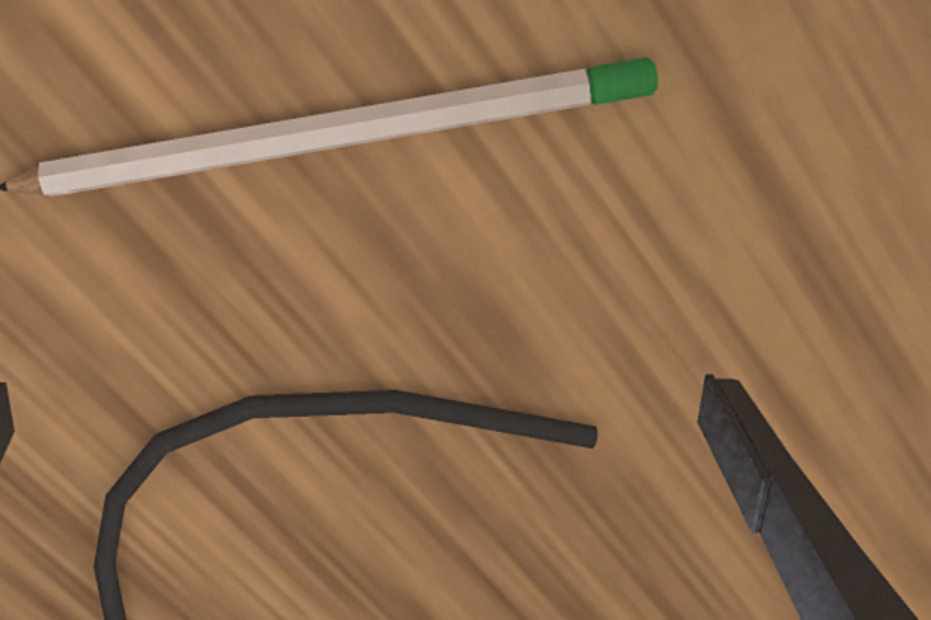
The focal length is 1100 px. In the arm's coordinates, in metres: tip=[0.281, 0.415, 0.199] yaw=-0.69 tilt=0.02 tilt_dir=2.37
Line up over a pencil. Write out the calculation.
Pencil: pixel (340, 128)
Going straight down, the gripper lands at: (362, 89)
Gap right in the image ≈ -0.005 m
Gap up in the image ≈ -0.005 m
Image right, in the arm's axes = (cos(yaw), sin(yaw)) = (cos(-0.69), sin(-0.69)) = (0.771, -0.637)
Image up, in the arm's axes = (-sin(yaw), cos(yaw)) = (0.637, 0.771)
Move = gap right × image right + gap up × image up = -0.005 × (0.771, -0.637) + (-0.005) × (0.637, 0.771) = (-0.007, -0.001) m
New position = tip + move = (0.281, 0.415) + (-0.007, -0.001) = (0.274, 0.414) m
Distance to move = √((-0.007)² + (-0.001)²) = 0.007 m
Lined up before the move (within 0.02 m)? 0.007 < 0.02, so yes
